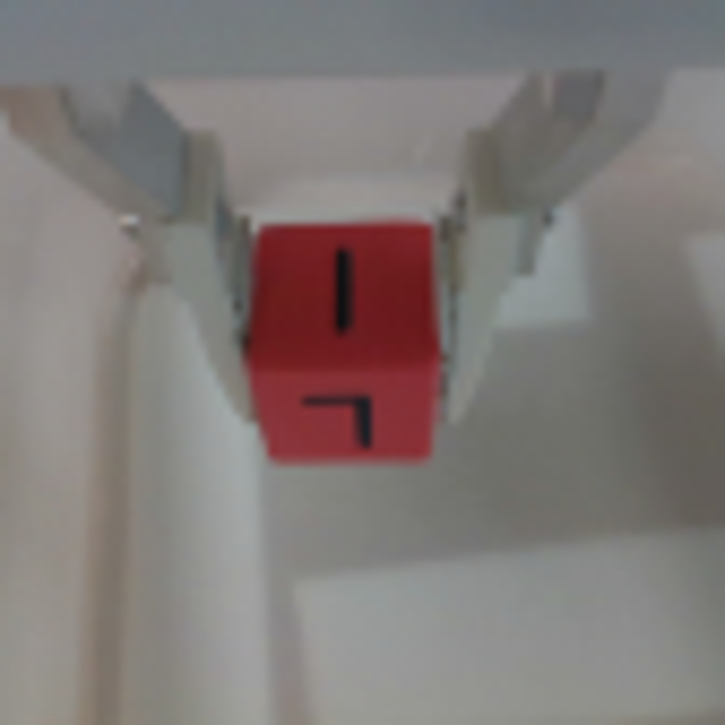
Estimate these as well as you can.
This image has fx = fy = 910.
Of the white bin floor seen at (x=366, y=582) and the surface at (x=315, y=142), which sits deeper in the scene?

surface at (x=315, y=142)

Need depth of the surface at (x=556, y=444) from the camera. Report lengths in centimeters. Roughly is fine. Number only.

29

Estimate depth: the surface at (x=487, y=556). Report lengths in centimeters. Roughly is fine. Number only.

27

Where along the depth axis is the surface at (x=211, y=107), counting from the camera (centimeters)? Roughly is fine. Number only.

30

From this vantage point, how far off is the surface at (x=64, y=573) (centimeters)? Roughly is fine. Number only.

25

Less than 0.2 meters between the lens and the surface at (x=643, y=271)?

nope

